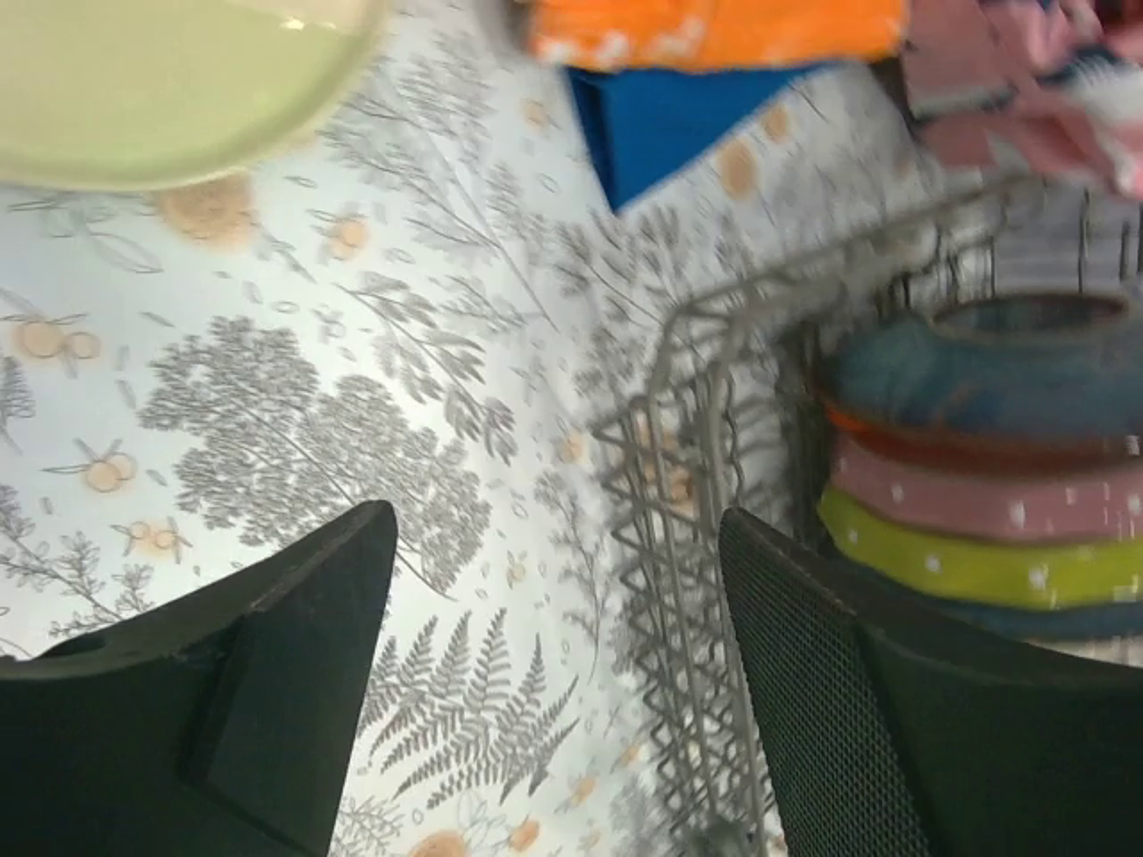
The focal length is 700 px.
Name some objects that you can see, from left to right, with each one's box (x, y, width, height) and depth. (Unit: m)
1. light green plate: [0, 0, 388, 191]; 0.205 m
2. blue cloth: [568, 64, 254, 147]; 0.314 m
3. metal wire basket: [595, 179, 548, 678]; 0.405 m
4. yellow-green bowl: [818, 487, 325, 124]; 0.328 m
5. blue bowl: [822, 293, 321, 157]; 0.320 m
6. pink bowl: [832, 434, 311, 109]; 0.317 m
7. pink cloth: [902, 0, 241, 198]; 0.331 m

